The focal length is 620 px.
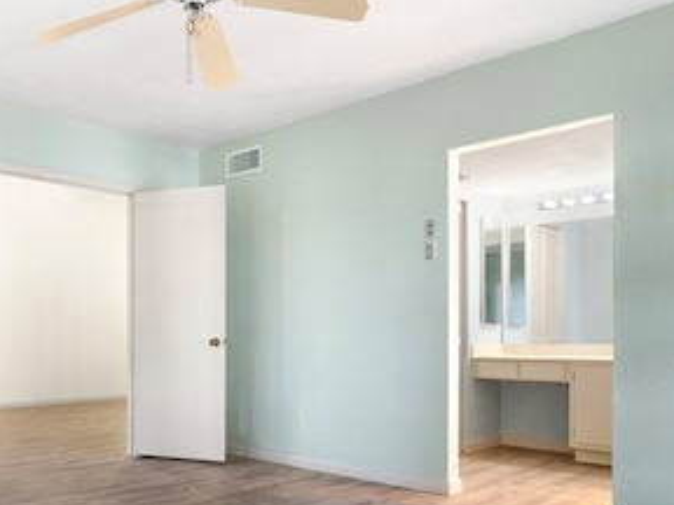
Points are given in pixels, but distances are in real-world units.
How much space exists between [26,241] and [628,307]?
773cm

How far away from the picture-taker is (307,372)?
15.8ft

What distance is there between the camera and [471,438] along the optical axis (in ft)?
18.7

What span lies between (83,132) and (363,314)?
8.59 ft

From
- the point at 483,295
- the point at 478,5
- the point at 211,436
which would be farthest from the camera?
the point at 483,295

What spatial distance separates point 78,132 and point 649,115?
12.6ft

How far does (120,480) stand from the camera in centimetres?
405

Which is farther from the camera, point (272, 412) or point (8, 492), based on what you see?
point (272, 412)

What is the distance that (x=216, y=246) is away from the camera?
16.4 ft

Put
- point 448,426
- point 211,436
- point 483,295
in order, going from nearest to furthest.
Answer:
point 448,426 < point 211,436 < point 483,295

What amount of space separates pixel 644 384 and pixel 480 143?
1.69 metres

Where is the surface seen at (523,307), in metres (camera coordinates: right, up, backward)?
(1.74, -0.58, -6.31)

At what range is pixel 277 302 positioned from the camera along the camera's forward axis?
508 centimetres

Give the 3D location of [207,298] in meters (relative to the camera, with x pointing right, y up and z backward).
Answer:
(-1.08, -0.39, -4.97)

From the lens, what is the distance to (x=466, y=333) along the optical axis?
5.93 m

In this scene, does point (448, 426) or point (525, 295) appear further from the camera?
point (525, 295)

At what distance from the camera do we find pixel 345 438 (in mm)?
4509

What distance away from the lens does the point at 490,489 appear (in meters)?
4.17

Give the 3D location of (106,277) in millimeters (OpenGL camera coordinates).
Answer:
(-3628, -403, -9366)

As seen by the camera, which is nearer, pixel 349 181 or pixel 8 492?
pixel 8 492

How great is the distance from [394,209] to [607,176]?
2.47m

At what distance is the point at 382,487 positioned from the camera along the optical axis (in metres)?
4.14

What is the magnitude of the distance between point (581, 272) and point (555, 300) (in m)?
0.35
